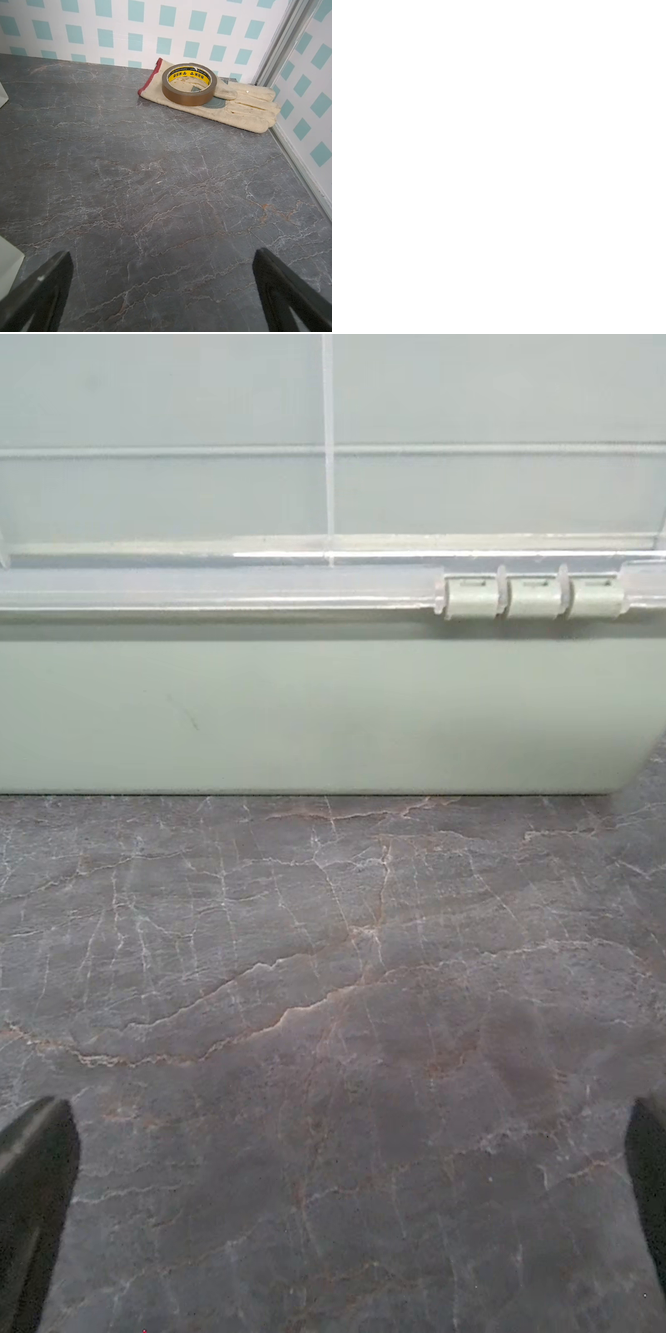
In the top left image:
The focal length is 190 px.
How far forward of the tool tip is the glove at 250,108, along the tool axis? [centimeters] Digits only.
28.4
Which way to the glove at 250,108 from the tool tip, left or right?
right
